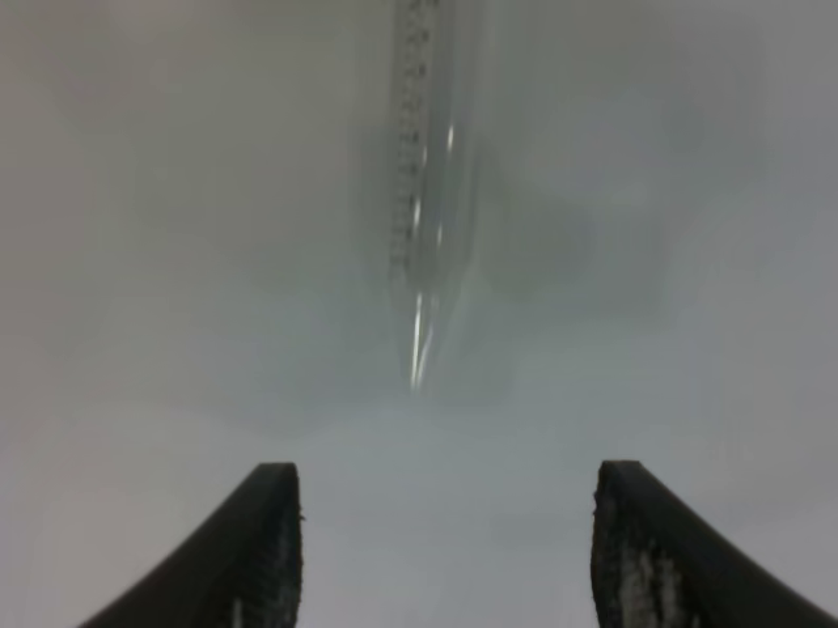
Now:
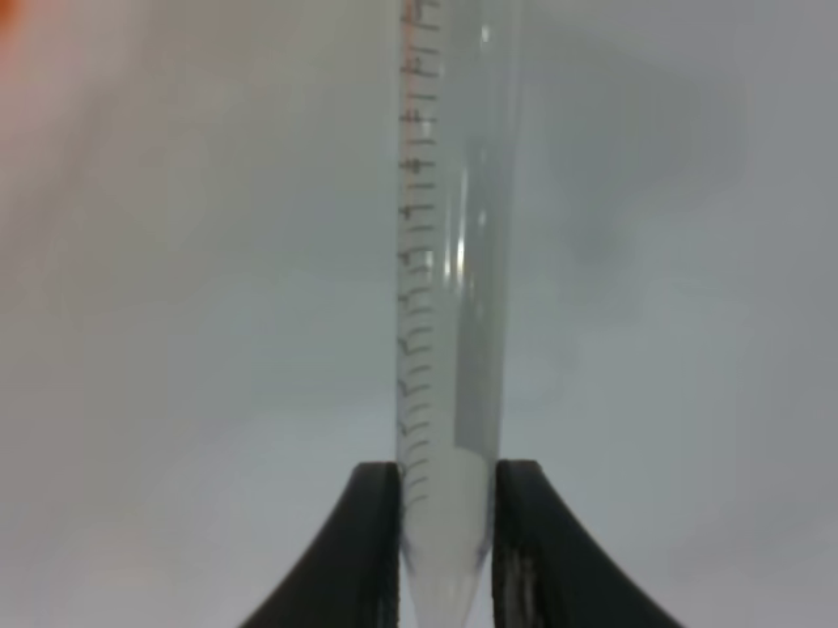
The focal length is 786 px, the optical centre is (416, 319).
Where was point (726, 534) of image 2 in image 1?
[770, 142]
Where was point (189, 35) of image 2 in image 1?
out of view
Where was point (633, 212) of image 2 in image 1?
out of view
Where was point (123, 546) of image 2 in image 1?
[36, 264]
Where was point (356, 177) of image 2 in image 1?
out of view
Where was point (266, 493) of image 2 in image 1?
[198, 177]
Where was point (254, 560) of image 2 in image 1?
[199, 259]
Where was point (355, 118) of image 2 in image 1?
out of view
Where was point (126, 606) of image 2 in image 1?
[55, 333]
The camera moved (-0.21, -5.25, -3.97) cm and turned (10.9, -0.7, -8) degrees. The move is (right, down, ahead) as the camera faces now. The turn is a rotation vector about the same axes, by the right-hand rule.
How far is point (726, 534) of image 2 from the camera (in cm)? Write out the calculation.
Match in image 1: (770, 142)
Lens distortion: small
Corrected for the turn = (770, 142) rotated by (-10.9, 0.7, 8) degrees = (786, 344)
Disparity in y = 344 - 534 = -190 px
Pixels from centre = 344 - 319 = 25 px
Depth = (focal length · move down - pixels from centre · move ahead) / disparity = (786 · (-5.25) - 25 · (-3.97)) / (-190) = (-4126.5 - (-99.25)) / (-190) = -4027.25 / (-190) = 21.2 cm
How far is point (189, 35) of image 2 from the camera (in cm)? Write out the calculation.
Match in image 1: out of view, so can't triangulate
Estimated depth ≈ 23.0 cm
